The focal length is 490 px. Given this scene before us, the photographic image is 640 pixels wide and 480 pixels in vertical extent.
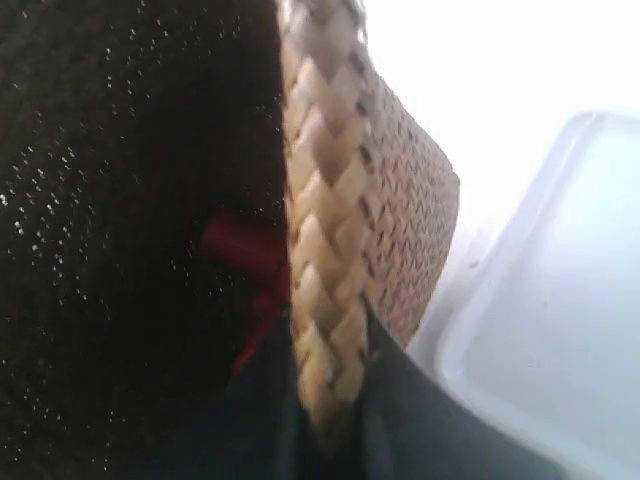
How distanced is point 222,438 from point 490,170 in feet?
1.295

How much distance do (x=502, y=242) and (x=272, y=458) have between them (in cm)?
35.1

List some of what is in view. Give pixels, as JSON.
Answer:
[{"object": "basket", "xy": [400, 221]}]

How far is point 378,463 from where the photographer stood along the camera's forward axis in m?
0.063

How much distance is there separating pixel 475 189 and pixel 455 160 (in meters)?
0.036

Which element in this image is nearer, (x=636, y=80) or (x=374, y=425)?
(x=374, y=425)

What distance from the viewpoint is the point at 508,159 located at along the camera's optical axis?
1.386 ft

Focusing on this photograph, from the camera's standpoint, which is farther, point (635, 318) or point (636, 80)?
point (636, 80)

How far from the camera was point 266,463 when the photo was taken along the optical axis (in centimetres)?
6.1

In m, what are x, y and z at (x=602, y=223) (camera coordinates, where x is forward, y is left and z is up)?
(0.373, -0.213, -0.004)

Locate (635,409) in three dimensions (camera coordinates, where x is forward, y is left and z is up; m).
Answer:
(0.302, -0.193, -0.116)

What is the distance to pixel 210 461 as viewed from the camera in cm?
6.0

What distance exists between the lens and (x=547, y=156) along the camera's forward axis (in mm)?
416

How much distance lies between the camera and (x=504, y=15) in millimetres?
529

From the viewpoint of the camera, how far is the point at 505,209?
39.6 cm

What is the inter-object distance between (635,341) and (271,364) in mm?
322

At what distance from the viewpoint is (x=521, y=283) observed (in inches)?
14.19

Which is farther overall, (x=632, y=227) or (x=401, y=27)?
(x=401, y=27)
